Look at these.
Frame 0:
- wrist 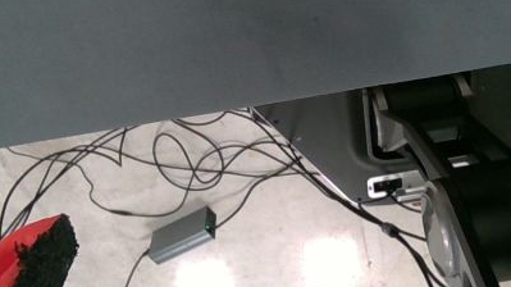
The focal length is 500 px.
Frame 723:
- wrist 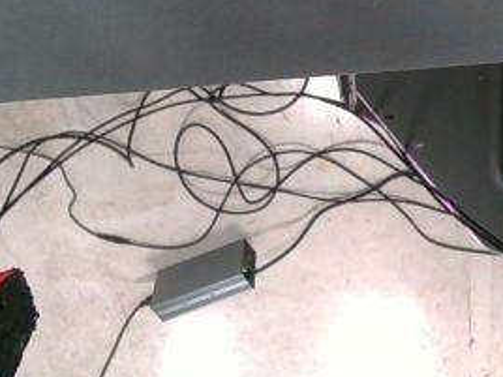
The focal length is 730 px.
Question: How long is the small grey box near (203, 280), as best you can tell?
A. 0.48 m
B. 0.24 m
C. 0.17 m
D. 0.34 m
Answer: B

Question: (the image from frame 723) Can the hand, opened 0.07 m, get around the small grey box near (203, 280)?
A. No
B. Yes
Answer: A

